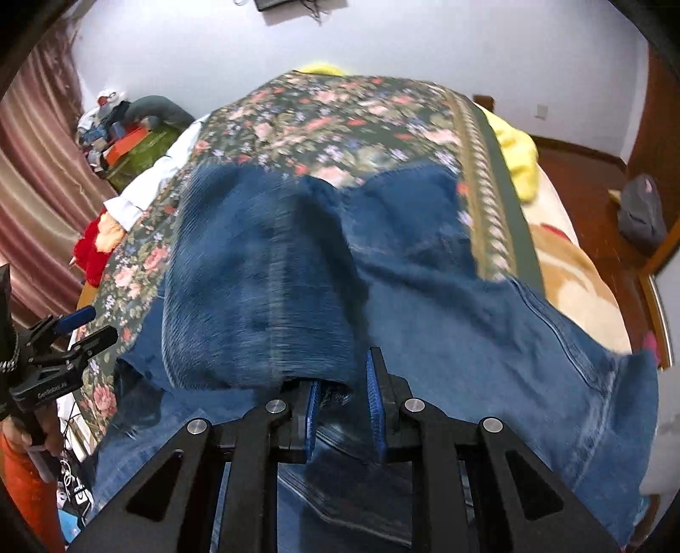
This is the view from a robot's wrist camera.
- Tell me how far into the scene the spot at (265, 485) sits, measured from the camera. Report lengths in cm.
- approx. 4.5cm
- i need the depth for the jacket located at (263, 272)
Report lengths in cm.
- approx. 9.9cm
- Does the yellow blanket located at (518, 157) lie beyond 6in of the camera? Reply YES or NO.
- YES
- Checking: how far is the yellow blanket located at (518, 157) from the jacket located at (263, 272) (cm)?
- approx. 39.0cm
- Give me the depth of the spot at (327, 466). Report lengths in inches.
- approx. 5.3in
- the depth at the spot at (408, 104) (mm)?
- approx. 388mm
